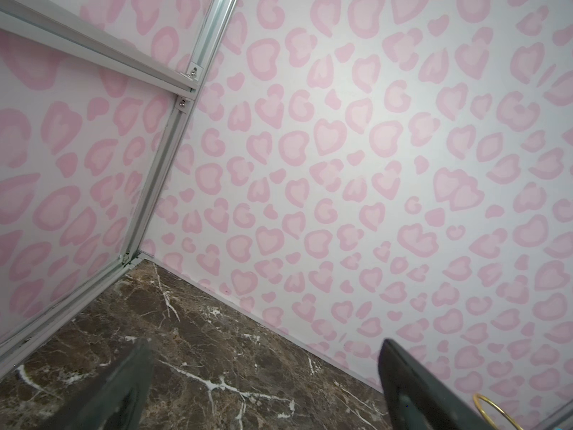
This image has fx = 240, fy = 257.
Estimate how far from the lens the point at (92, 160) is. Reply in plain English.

Seen from the camera, the point at (92, 160) lies at a depth of 341 mm.

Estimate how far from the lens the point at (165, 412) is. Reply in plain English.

Seen from the camera, the point at (165, 412) lies at a depth of 344 mm.

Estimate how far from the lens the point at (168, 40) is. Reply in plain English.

Seen from the camera, the point at (168, 40) lies at a depth of 374 mm.

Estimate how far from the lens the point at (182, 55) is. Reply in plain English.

Seen from the camera, the point at (182, 55) lies at a depth of 430 mm.

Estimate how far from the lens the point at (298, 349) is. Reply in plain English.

Seen from the camera, the point at (298, 349) lies at a depth of 621 mm.

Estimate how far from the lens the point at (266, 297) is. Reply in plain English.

Seen from the camera, the point at (266, 297) lies at a depth of 640 mm.

